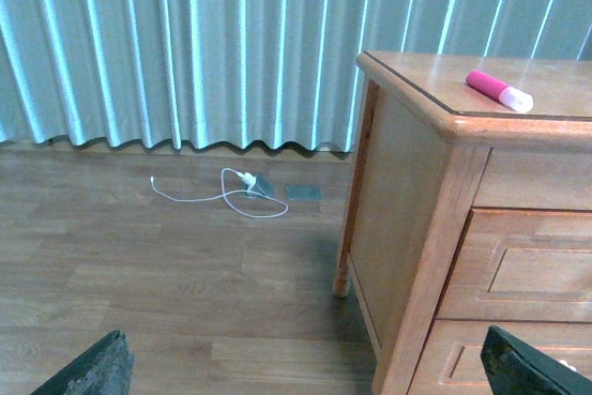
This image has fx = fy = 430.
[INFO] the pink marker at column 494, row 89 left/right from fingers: 22.6 centimeters right
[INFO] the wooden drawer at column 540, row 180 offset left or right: 26.4 centimeters right
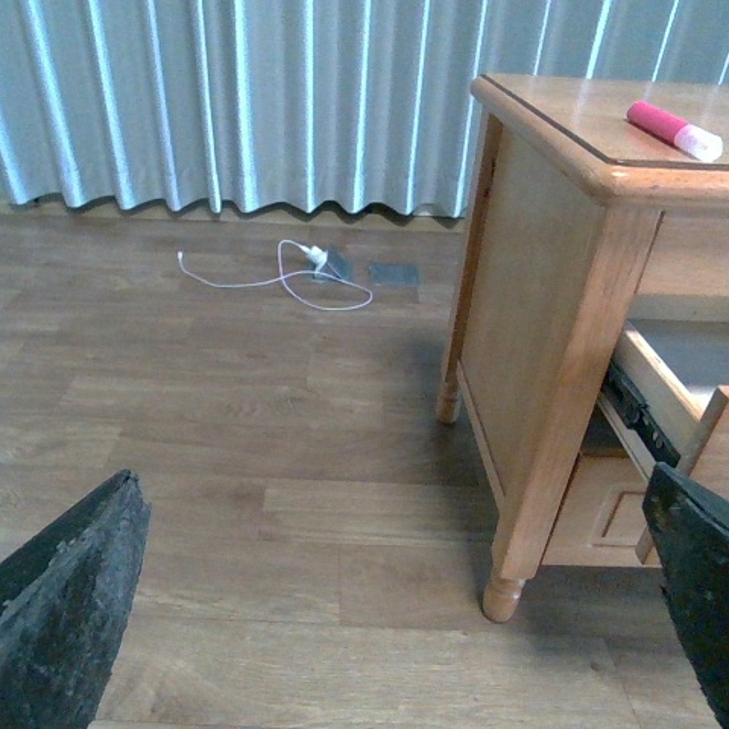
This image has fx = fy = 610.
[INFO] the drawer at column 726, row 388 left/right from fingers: 21.2 centimeters right
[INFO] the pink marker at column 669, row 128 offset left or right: 22.6 centimeters right
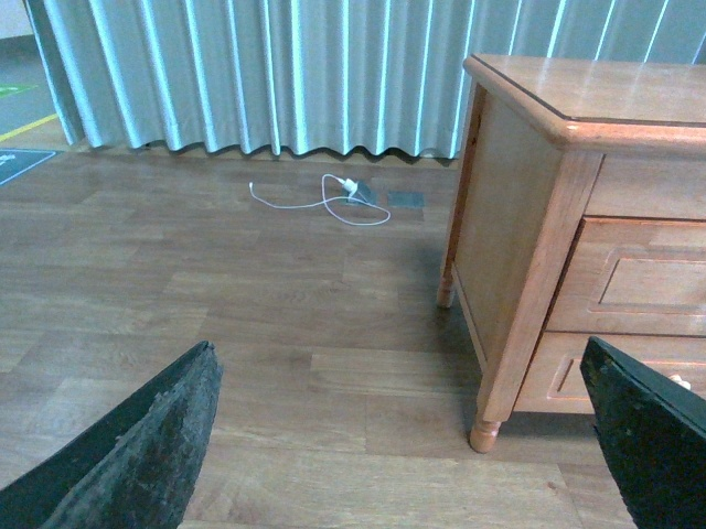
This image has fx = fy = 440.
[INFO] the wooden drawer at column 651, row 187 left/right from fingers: 27.2 centimeters right
